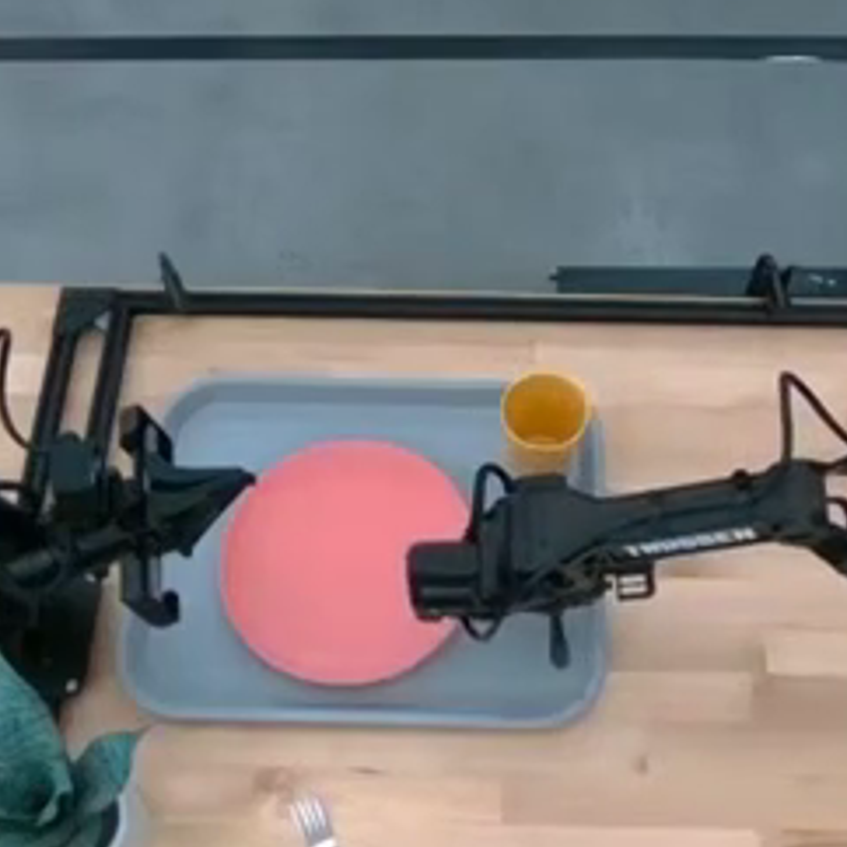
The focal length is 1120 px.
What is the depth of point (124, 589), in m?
0.783
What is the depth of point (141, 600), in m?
0.779
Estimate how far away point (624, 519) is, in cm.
77.4
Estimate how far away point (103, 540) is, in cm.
81.9
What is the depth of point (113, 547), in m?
0.833
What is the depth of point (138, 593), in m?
0.778
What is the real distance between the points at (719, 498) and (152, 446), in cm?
44.8
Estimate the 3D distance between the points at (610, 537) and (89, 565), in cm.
39.3
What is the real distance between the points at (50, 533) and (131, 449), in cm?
8.8
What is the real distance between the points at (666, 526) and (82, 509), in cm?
41.2
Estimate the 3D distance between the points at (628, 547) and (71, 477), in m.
0.393
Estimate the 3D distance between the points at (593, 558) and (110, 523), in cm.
35.7
